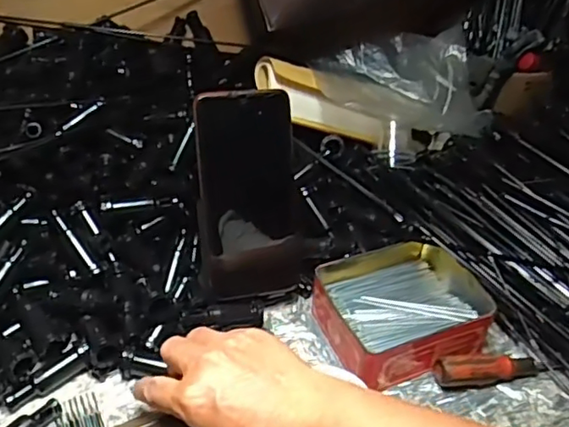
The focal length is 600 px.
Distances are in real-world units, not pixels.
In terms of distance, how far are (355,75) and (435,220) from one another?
0.233m

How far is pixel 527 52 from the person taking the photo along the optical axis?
2.372ft

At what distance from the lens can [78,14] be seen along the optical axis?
0.638 meters

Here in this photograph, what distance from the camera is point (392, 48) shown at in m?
0.720

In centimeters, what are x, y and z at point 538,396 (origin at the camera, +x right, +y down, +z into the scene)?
(19.6, 14.1, 46.4)

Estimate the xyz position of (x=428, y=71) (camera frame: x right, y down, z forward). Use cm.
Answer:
(16.8, -16.6, 70.3)

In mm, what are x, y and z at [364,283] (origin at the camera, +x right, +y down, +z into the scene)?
(70, 61, 527)

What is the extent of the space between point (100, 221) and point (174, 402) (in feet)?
0.707

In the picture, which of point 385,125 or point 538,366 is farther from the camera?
point 385,125

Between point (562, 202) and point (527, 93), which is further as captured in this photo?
point (527, 93)

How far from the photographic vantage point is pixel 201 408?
0.353m

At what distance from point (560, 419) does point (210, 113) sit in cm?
35.1

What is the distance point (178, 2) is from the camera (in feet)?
2.190

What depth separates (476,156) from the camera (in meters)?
0.584

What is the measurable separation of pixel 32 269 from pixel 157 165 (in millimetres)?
137

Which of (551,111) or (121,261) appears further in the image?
(551,111)

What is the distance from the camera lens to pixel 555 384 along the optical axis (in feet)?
1.539

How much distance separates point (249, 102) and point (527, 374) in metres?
0.306

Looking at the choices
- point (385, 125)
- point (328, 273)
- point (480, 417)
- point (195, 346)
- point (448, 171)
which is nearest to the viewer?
point (195, 346)

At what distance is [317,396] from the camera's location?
34.5cm

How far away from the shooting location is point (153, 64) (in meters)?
0.587

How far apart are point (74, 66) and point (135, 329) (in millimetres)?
250

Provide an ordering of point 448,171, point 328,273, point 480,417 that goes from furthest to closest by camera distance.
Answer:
point 448,171 > point 328,273 > point 480,417
